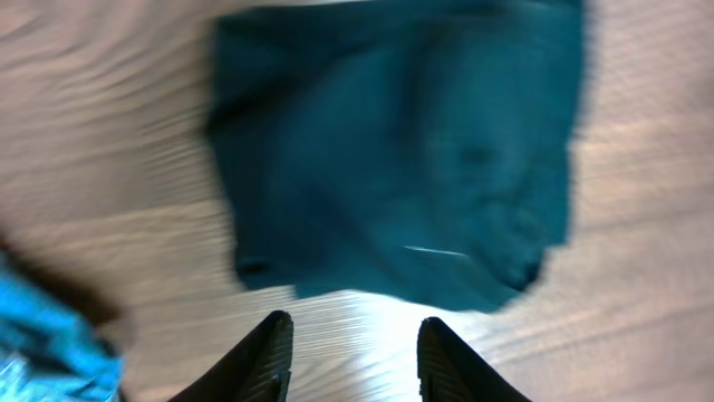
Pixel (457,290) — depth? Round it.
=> 21 centimetres
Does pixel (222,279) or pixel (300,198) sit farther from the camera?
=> pixel (222,279)
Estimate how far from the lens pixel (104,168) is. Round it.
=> 22 centimetres
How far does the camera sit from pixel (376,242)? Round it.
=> 19 centimetres
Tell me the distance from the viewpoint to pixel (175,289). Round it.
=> 26 centimetres
